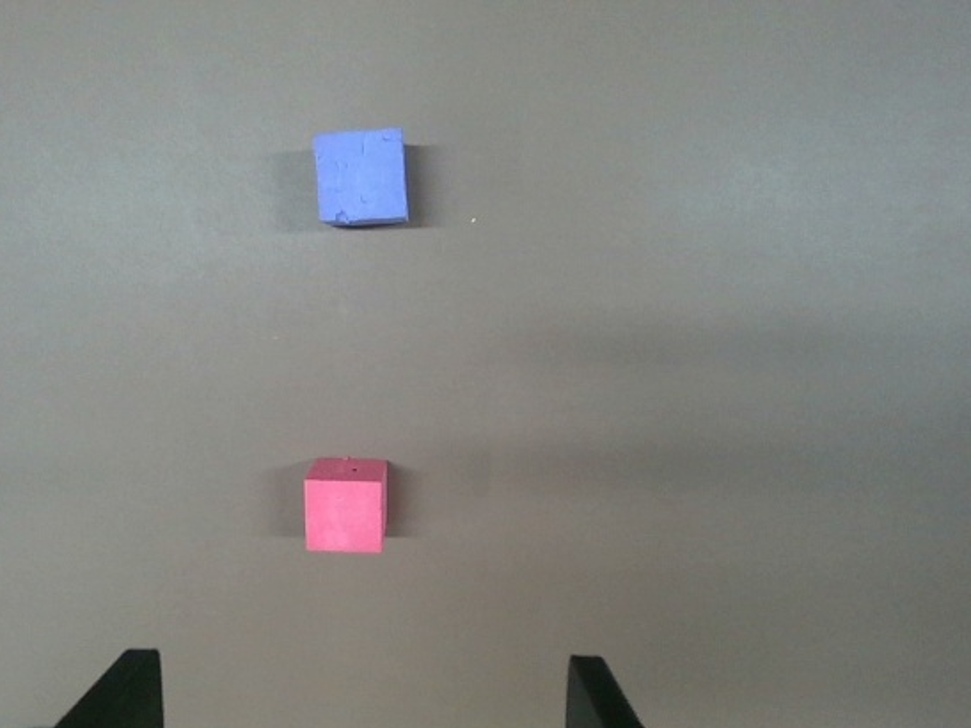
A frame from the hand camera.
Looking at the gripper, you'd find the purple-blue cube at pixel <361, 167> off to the left in this shot.
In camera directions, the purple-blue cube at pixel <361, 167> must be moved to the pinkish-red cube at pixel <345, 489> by 0.02 m left, 0.23 m down and 0.06 m forward.
